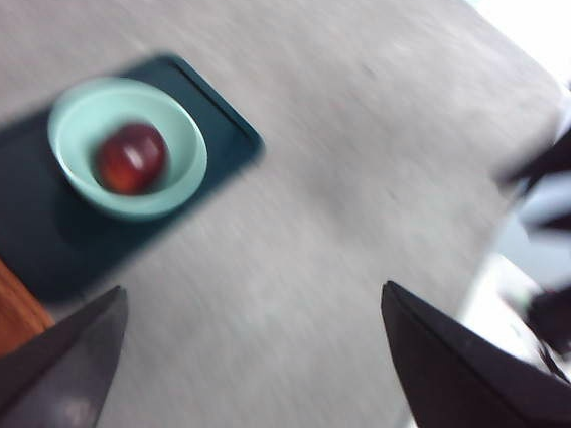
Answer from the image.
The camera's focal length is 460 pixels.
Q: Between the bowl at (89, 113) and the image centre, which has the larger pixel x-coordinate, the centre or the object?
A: the centre
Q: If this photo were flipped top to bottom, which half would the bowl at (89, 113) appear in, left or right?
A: left
